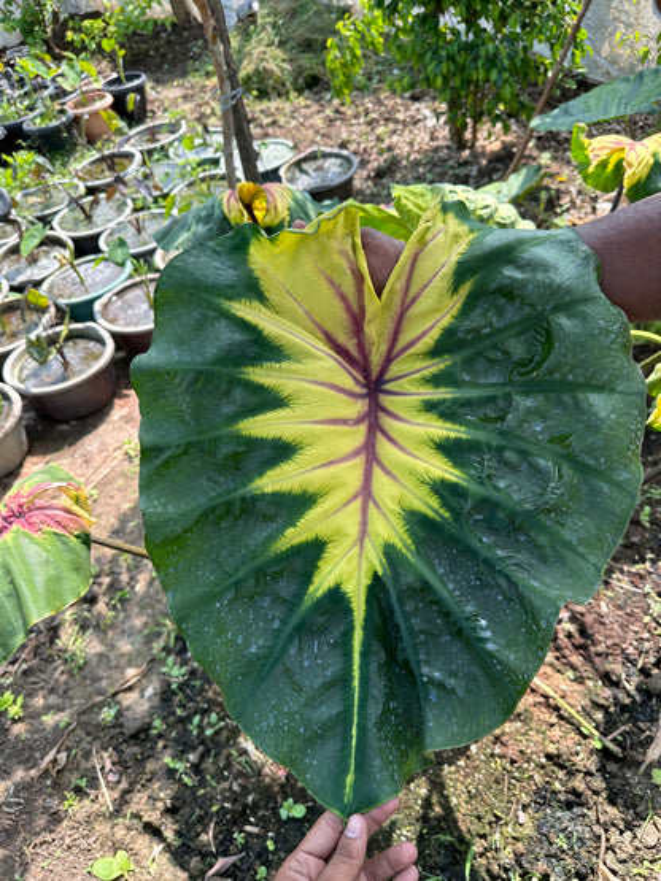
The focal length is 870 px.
1. How far is the terracotta pot near [127, 315] from where the picture was taken, in m? Just the number.
2.132
2. What's the z-distance of the plant stalk near [575, 716] from the camera, in m? Just the number.
1.162
3. Find the depth of pixel [591, 643]. Report lengths in m. Just the number.
1.244
4. Report the depth value at pixel [359, 481]. Report lengths in m. Just the number.
0.775
5. distance from camera to pixel [305, 362], in m? Just the number.
0.805
